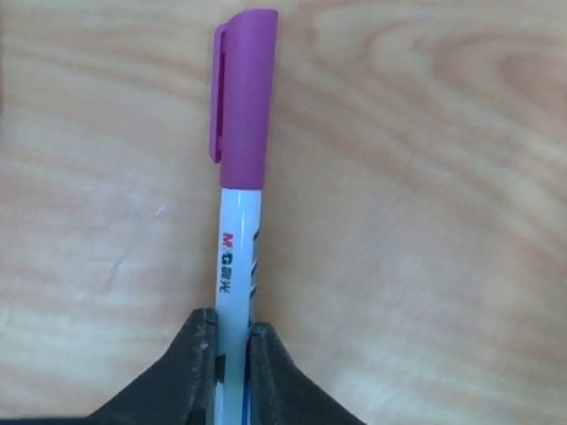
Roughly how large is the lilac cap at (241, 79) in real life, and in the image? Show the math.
Actual span: about 4.0 cm
Opposite edges: (232, 188), (248, 10)
Span in pixels = sqrt((248 - 232)^2 + (188 - 10)^2) = 179 px
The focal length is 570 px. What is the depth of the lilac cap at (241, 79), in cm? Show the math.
Distance from the camera = focal length * actual span / span in pixels = 570 * 4.0 / 179 = 12.7 cm
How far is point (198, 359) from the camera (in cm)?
11.2
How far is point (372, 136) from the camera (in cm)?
14.6
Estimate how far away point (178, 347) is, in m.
0.119
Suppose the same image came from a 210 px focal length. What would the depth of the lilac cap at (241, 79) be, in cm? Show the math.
Distance from the camera = focal length * actual span / span in pixels = 210 * 4.0 / 179 = 4.7 cm
